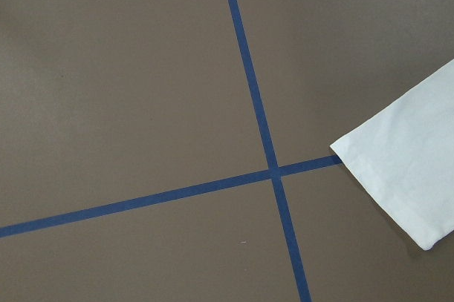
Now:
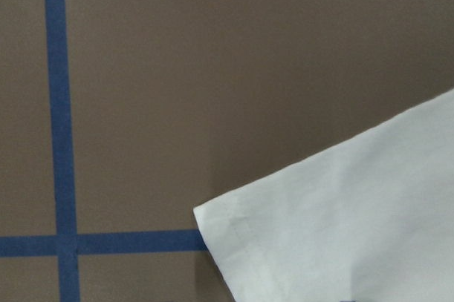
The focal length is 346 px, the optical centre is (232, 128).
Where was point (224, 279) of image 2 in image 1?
[351, 173]
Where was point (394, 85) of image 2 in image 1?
[401, 81]
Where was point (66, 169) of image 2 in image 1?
[268, 139]
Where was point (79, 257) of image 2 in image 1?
[282, 177]
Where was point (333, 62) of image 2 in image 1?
[373, 76]
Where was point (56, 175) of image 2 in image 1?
[263, 142]
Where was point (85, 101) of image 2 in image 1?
[270, 108]
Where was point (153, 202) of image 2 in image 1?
[310, 146]
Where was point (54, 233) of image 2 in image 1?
[267, 168]
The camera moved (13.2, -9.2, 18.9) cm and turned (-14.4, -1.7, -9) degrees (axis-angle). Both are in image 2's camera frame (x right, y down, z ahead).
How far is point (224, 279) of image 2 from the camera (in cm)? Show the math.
In image 1: (351, 173)
Lens distortion: small
With the camera's turn undone = (351, 173) rotated by (14.4, 1.7, 9) degrees = (360, 105)
Shift in y = 105 - 279 = -174 px
Pixels from centre = 105 - 128 = -23 px
Depth = (focal length · move down - pixels from centre · move ahead) / shift = (346 · (-9.2) - (-23) · 18.9) / (-174) = (-3183.2 - (-434.7)) / (-174) = -2748.5 / (-174) = 15.8 cm
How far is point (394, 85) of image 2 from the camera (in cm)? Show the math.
In image 1: (401, 81)
Lens distortion: small
With the camera's turn undone = (401, 81) rotated by (14.4, 1.7, 9) degrees = (437, 17)
Shift in y = 17 - 85 = -68 px
Pixels from centre = 17 - 128 = -111 px
Depth = (focal length · move down - pixels from centre · move ahead) / shift = (346 · (-9.2) - (-111) · 18.9) / (-68) = (-3183.2 - (-2097.9)) / (-68) = -1085.3 / (-68) = 16.0 cm
